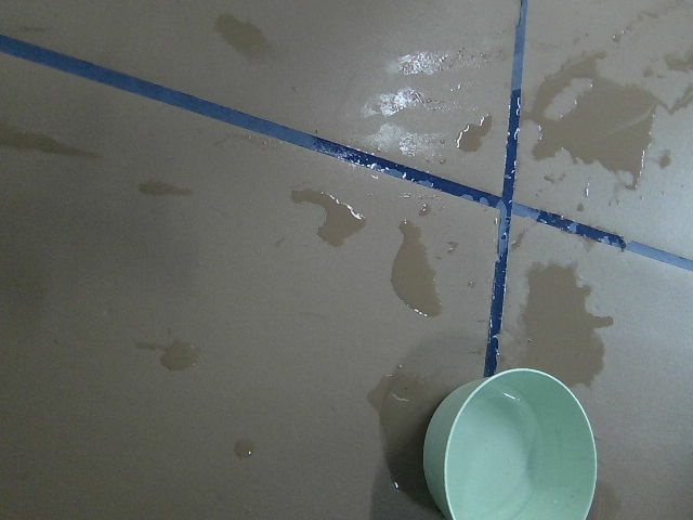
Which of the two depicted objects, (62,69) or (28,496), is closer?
(28,496)

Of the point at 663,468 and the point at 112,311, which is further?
the point at 663,468

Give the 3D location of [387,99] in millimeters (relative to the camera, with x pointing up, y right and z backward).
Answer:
(118, 29, -362)

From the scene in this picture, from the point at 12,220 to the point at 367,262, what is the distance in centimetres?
20.6

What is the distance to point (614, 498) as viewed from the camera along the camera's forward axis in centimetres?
39.2

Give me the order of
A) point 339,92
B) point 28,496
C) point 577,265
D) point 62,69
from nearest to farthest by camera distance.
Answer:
point 28,496 < point 62,69 < point 339,92 < point 577,265

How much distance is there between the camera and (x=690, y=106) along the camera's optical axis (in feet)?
1.615

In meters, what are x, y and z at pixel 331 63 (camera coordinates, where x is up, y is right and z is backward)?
(0.138, -0.010, -0.349)

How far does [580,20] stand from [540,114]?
112 mm

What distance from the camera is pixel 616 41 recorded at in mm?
464

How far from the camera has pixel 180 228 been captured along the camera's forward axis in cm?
29.6

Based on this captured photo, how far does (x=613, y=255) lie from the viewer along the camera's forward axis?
16.75 inches

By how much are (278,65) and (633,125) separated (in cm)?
33.0

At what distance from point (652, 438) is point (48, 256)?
0.462 meters

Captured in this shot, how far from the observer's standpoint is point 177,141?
11.89 inches

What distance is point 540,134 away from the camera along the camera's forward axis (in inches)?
16.27

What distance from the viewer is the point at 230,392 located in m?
0.295

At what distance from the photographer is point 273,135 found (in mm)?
325

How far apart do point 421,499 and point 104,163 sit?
0.287m

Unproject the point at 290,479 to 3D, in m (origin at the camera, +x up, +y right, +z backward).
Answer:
(-0.130, -0.034, -0.302)

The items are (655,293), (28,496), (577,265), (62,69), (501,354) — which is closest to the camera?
(28,496)

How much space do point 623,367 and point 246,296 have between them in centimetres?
31.4

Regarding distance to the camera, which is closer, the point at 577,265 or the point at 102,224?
the point at 102,224
